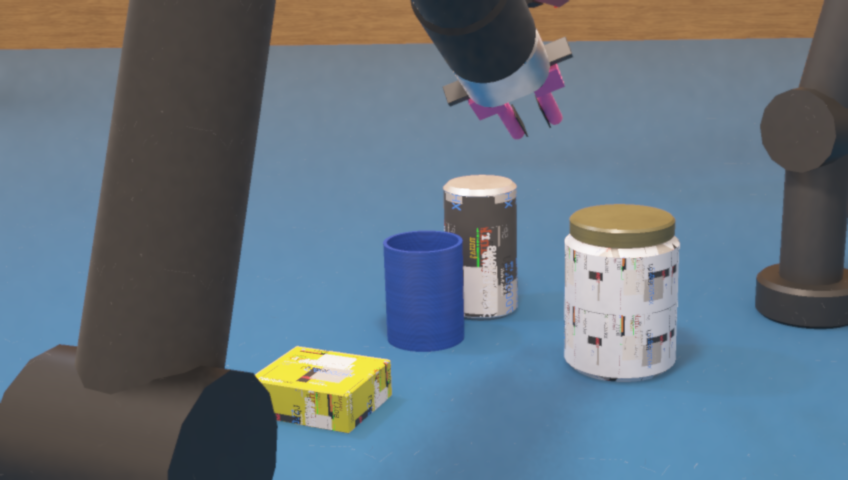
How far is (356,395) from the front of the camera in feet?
2.59

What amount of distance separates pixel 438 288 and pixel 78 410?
556mm

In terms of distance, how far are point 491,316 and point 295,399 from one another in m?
0.25

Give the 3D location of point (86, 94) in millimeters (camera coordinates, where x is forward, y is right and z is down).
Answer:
(2472, -759, -327)

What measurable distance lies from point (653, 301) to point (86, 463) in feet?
1.80

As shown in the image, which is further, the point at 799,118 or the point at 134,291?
the point at 799,118

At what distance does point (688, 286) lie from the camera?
1.07 meters

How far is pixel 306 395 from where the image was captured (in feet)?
2.59

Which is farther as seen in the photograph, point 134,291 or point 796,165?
point 796,165

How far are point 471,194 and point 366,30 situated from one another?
2419 millimetres

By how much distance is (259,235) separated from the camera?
1.30 metres

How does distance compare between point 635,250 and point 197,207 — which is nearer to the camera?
point 197,207

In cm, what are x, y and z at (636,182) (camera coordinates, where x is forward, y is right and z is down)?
(149.2, 28.9, -7.8)

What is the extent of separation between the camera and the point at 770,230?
49.13 inches

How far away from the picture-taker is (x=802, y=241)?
949mm

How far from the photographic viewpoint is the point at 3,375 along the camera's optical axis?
90.8cm

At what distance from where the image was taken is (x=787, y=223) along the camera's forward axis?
3.149 ft

